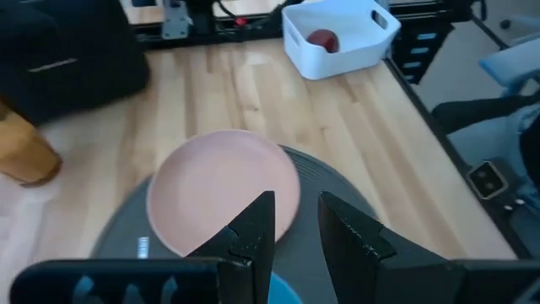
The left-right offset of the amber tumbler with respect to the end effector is 0.328 metres to the left.
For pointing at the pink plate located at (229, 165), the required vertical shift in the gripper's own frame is down.
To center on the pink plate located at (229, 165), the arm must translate left.
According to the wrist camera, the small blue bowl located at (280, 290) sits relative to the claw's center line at 0.151 metres down.
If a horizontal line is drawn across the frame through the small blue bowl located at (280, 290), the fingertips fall above it.
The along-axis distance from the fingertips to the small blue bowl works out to 0.099 metres.
